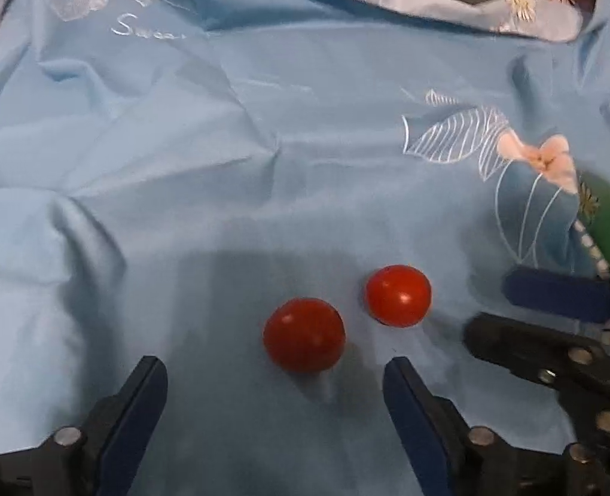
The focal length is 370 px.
Query: distance from camera to the point at <165, 194>?
1. 288 mm
2. 171 mm
Result: 2.
Query: the light blue floral cloth seen at <173, 164> further from lens than the point at <335, 155>
1. Yes
2. No
Result: 2.
Query: Verify: the point at <362, 425> has smaller depth from the camera than the point at <101, 455>.
1. No
2. Yes
Result: 1.
